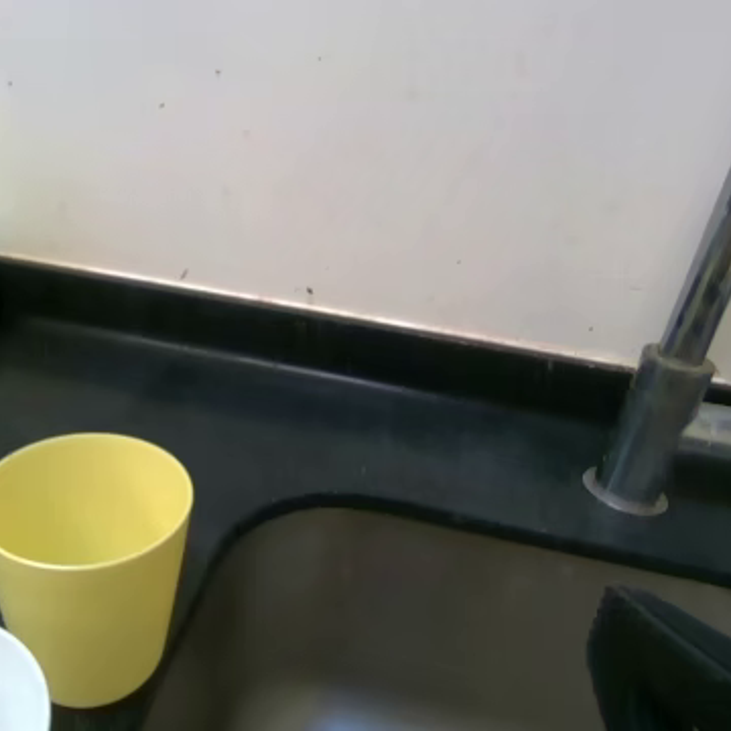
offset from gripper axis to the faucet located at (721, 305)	23.2 centimeters right and 5.7 centimeters down
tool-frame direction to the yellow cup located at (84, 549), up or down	down
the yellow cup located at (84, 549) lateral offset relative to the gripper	8.0 centimeters left
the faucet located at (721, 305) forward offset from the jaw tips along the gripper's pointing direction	25.6 centimeters
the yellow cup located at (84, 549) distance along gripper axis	13.8 centimeters
